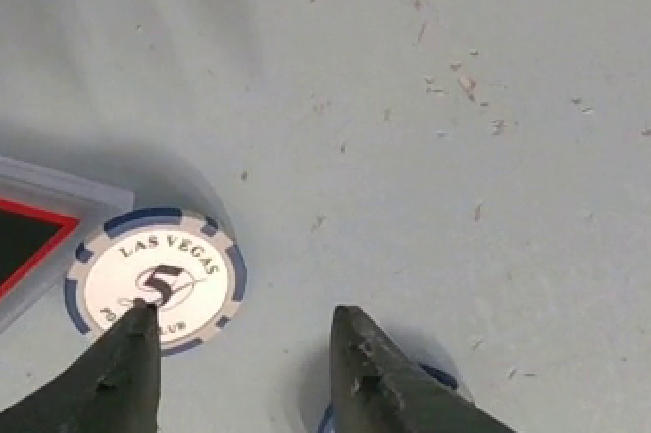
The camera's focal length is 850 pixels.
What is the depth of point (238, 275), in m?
0.191
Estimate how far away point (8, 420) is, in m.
0.095
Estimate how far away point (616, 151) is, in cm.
18.5
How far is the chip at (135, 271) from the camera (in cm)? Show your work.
Actual size ~ 3.9 cm
Opposite edges: (75, 257), (243, 298)
Size in the image = sqrt((243 - 75)**2 + (298 - 257)**2) = 173 px
Depth = focal length * actual size / size in the image = 850 * 3.9 / 173 = 19.2 cm
